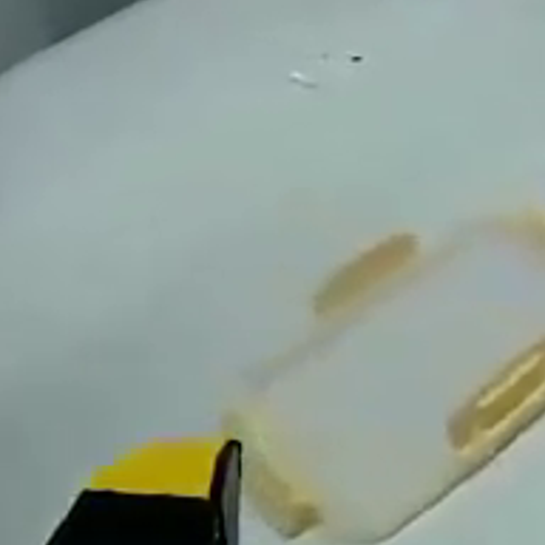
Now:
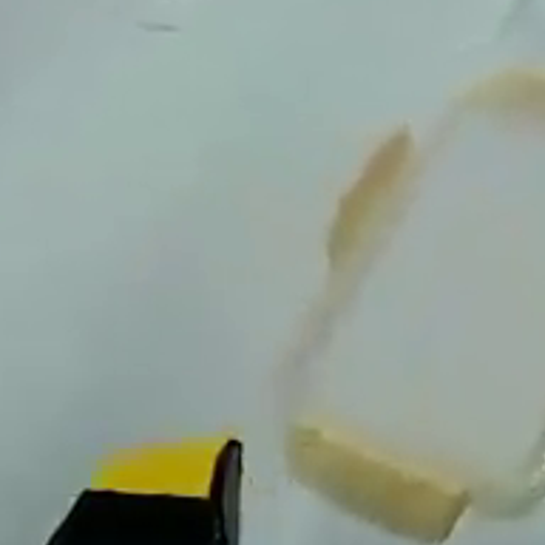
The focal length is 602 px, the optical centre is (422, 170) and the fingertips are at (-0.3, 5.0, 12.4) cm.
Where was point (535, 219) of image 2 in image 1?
[488, 337]
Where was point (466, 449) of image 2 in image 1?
[353, 489]
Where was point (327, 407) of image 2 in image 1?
[271, 420]
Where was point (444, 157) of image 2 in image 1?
[447, 267]
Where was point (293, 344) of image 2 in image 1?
[270, 367]
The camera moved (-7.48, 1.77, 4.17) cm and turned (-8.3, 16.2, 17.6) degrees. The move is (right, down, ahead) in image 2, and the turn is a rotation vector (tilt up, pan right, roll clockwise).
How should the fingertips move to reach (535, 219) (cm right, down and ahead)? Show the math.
In image 1: (488, 337)
Lens distortion: small
Corrected for the turn = (488, 337) rotated by (8.3, -16.2, -17.6) degrees = (353, 246)
Parallax in x = 353 - 535 = -182 px
Pixels from centre = 353 - 422 = -69 px
Depth = (focal length × move right - pixels from centre × move ahead) / parallax = (602 × (-7.48) - (-69) × 4.17) / (-182) = (-4502.96 - (-287.73)) / (-182) = -4215.23 / (-182) = 23.2 cm
Right of the camera = (x - centre x) × depth / focal length = (535 - 422) × 23.2 / 602 = 4.4 cm
Down from the camera = (y - centre y) × depth / focal length = (219 - 170) × 23.2 / 602 = 1.9 cm
From the fingertips = (right, down, depth) - fingertips = (4.4, 1.9, 23.2) - (-0.3, 5.0, 12.4) = (4.7, -3.1, 10.8) cm
Between the fingers? no
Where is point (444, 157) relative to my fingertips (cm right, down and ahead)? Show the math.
In image 1: (447, 267)
Lens distortion: small
Corrected for the turn = (447, 267) rotated by (8.3, -16.2, -17.6) degrees = (293, 195)
Parallax in x = 293 - 444 = -151 px
Pixels from centre = 293 - 422 = -129 px
Depth = (focal length × move right - pixels from centre × move ahead) / parallax = (602 × (-7.48) - (-129) × 4.17) / (-151) = (-4502.96 - (-537.93)) / (-151) = -3965.03 / (-151) = 26.3 cm
Right of the camera = (x - centre x) × depth / focal length = (444 - 422) × 26.3 / 602 = 1.0 cm
Down from the camera = (y - centre y) × depth / focal length = (157 - 170) × 26.3 / 602 = -0.6 cm
From the fingertips = (right, down, depth) - fingertips = (1.0, -0.6, 26.3) - (-0.3, 5.0, 12.4) = (1.3, -5.6, 13.9) cm
Between the fingers? no
